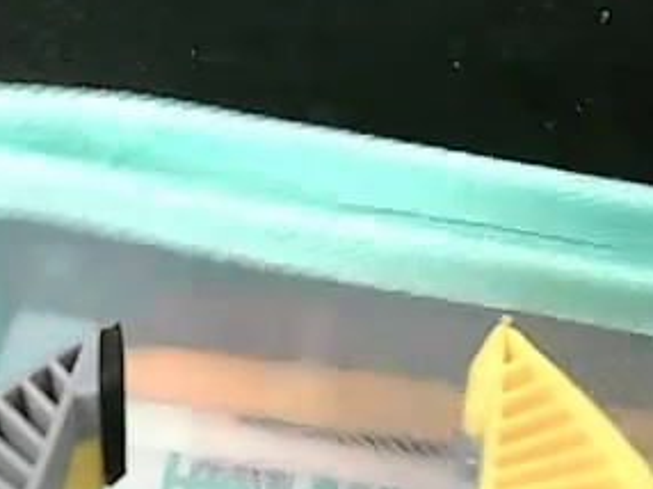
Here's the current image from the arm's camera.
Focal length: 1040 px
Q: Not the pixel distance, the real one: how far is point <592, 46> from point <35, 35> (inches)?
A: Approximately 5.6 inches
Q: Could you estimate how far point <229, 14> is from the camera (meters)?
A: Approximately 0.267 meters
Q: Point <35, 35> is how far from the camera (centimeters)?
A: Approximately 26.1 centimeters
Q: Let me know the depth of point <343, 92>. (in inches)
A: Approximately 10.4 inches
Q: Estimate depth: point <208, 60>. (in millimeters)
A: Approximately 263 millimeters
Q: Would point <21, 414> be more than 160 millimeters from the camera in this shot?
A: Nope
